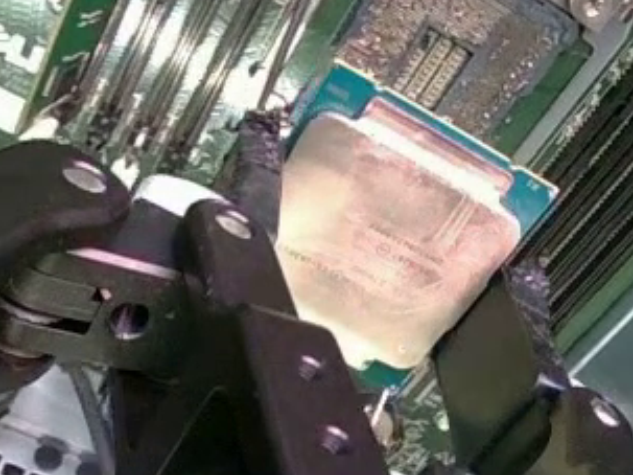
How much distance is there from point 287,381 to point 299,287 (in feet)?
0.223

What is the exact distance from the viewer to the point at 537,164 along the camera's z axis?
230 mm

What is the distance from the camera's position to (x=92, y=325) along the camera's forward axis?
10.2 centimetres

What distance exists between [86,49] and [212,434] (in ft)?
0.475

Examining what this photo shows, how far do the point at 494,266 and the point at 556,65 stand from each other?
8.9 cm

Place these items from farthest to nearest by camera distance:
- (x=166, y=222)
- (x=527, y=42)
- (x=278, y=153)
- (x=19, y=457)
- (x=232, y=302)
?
1. (x=19, y=457)
2. (x=527, y=42)
3. (x=278, y=153)
4. (x=166, y=222)
5. (x=232, y=302)

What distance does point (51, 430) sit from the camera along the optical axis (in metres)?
0.310

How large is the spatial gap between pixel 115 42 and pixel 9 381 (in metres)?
0.133

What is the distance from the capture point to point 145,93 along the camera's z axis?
8.68 inches

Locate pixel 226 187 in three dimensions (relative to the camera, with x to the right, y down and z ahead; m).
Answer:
(-0.014, -0.008, 0.132)

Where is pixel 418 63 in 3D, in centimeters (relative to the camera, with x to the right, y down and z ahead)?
(2.6, -4.4, 21.5)

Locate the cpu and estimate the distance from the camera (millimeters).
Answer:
(397, 220), 142 millimeters

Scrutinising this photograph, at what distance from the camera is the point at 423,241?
0.474ft

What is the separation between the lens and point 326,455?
7.4 cm

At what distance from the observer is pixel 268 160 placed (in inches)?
5.37

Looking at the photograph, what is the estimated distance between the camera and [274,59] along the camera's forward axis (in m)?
0.216

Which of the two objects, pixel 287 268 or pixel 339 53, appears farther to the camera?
pixel 339 53

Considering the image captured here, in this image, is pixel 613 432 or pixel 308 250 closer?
pixel 613 432
